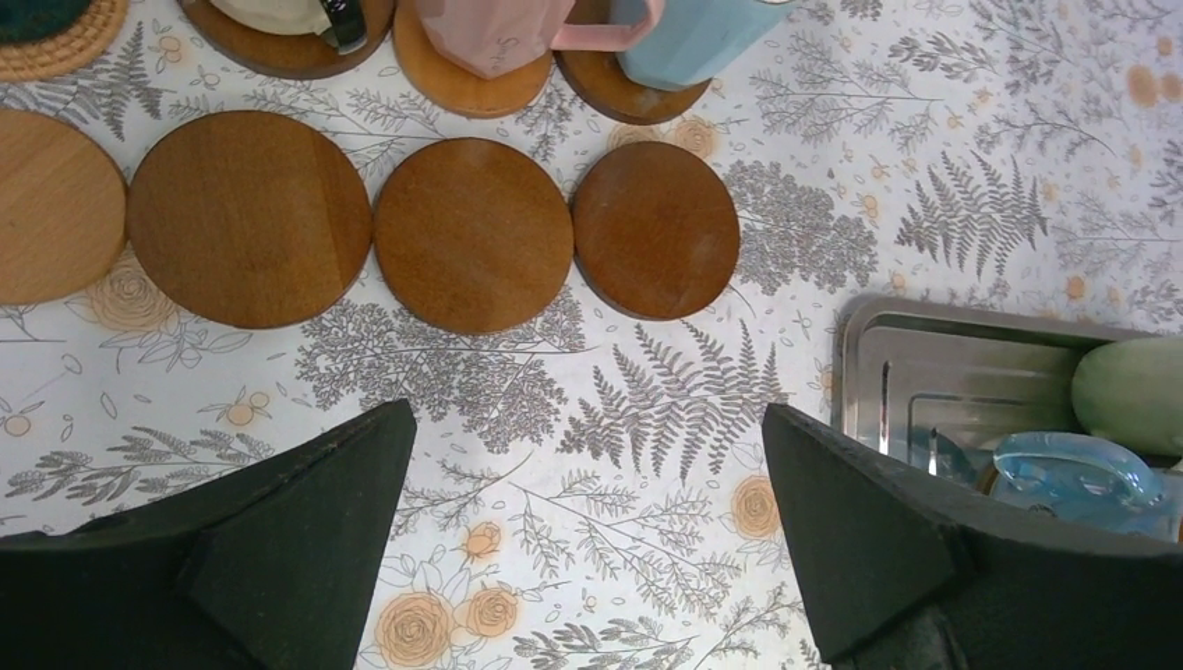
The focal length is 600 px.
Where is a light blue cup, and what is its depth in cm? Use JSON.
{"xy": [707, 28], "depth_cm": 28.5}
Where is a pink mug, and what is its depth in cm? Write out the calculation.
Pixel: (490, 35)
Endpoints: (430, 39), (641, 39)
Size in pixels = 641 - 430 = 211 px
Real size ~ 10.8 cm
Depth = focal length * real size / size in pixels = 600 * 10.8 / 211 = 30.7 cm
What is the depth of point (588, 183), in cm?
35.1
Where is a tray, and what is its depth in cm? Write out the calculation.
Pixel: (954, 373)
Endpoints: (979, 454), (998, 313)
Size in pixels = sqrt((998 - 979)**2 + (454 - 313)**2) = 142 px
Real size ~ 10.6 cm
Depth = focal length * real size / size in pixels = 600 * 10.6 / 142 = 44.8 cm
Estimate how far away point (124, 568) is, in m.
0.059
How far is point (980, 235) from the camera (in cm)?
45.7
